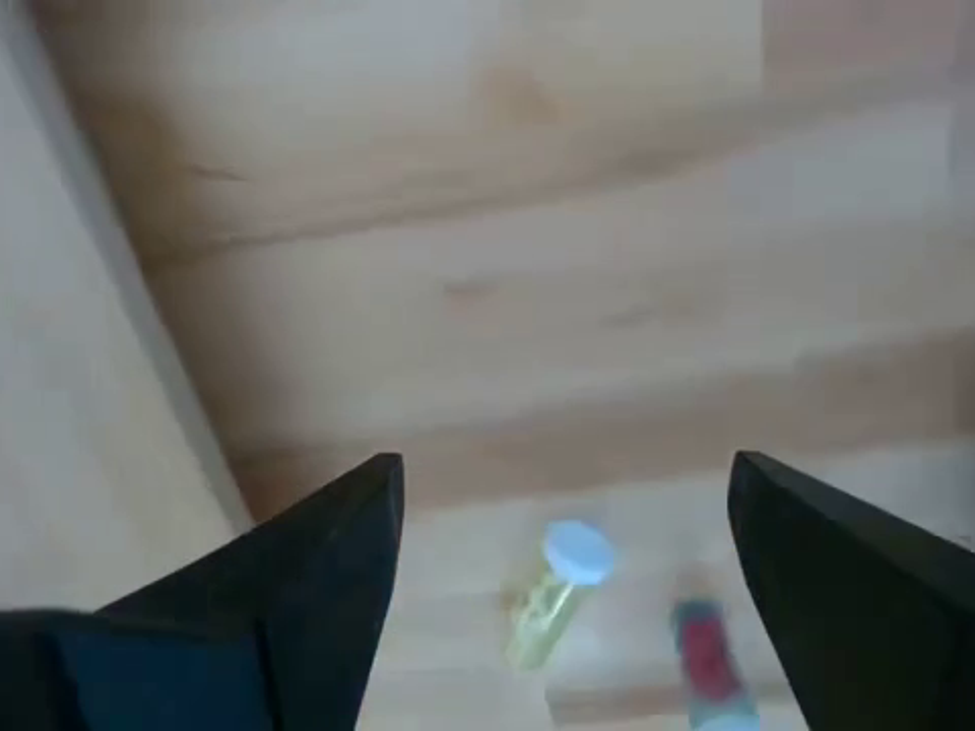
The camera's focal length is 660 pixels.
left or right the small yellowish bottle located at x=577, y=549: right
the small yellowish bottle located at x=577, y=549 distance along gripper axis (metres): 0.13
